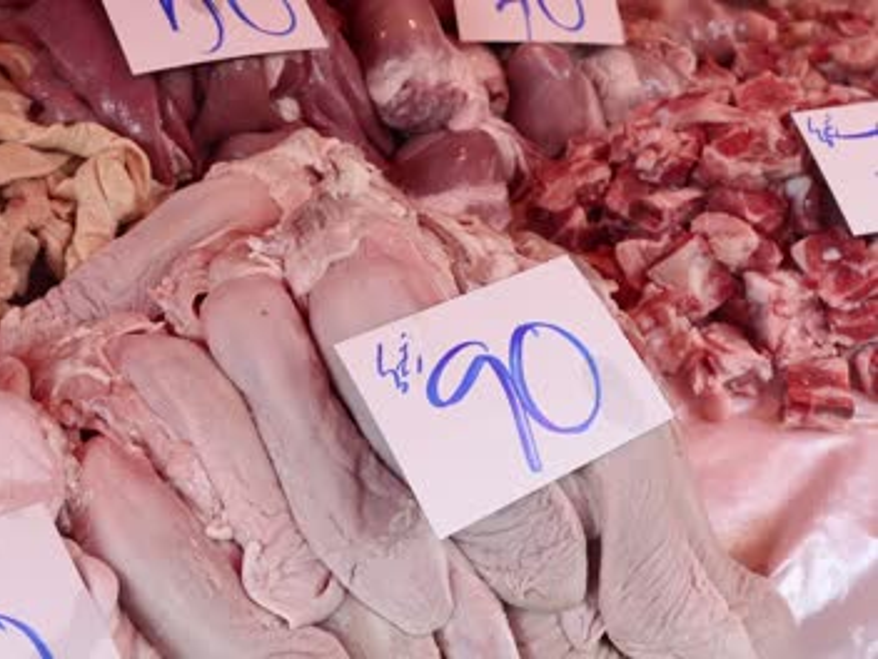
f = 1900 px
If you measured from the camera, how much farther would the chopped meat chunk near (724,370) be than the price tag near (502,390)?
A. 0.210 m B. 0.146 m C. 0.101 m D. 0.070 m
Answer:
A
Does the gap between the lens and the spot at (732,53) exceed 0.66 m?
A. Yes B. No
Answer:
A
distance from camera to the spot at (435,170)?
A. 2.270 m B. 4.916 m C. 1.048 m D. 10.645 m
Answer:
C
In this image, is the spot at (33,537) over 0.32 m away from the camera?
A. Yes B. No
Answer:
A
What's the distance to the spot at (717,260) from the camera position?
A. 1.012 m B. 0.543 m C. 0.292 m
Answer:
A
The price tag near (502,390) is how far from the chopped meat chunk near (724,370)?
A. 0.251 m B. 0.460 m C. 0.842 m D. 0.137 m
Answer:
A
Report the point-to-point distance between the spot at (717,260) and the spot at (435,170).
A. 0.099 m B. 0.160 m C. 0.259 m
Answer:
B
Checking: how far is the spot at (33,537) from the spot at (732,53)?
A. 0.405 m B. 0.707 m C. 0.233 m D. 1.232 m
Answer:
B
